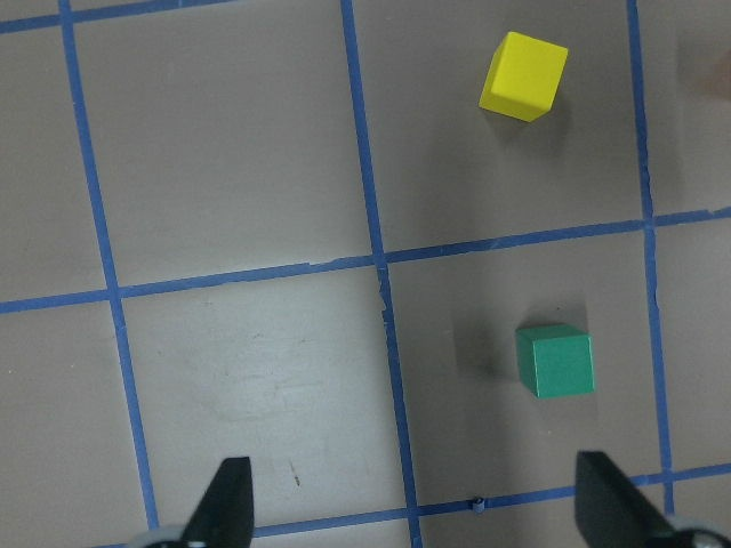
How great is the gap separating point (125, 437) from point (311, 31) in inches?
16.26

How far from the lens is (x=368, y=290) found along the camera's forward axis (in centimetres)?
49.1

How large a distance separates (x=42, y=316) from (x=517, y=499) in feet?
1.58

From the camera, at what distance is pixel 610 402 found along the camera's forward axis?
0.51 m

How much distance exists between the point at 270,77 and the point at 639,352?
42.0 centimetres

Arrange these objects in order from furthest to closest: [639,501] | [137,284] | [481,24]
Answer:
[137,284], [481,24], [639,501]

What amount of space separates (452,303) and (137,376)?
30.2cm

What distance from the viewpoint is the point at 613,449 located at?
51.5 centimetres

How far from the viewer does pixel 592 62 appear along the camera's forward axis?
18.08 inches

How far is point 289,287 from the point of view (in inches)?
19.29

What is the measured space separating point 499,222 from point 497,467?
0.24 meters

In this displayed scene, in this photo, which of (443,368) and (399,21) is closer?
(399,21)

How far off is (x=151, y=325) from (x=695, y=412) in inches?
20.51

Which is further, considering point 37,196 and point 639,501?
point 37,196

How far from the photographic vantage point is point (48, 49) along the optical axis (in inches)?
18.16

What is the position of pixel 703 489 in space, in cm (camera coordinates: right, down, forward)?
(32.2, 21.2, 52.2)

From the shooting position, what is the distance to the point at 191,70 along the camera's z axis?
46.5 cm

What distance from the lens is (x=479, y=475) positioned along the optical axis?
20.36 inches

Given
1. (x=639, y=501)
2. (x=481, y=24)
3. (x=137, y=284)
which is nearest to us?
(x=639, y=501)

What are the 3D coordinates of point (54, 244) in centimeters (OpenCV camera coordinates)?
(-29.1, -2.6, 48.4)

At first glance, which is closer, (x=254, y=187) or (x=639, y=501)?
(x=639, y=501)

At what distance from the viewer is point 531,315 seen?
495 mm

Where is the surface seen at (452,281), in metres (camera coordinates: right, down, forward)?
(0.072, 0.008, 0.490)
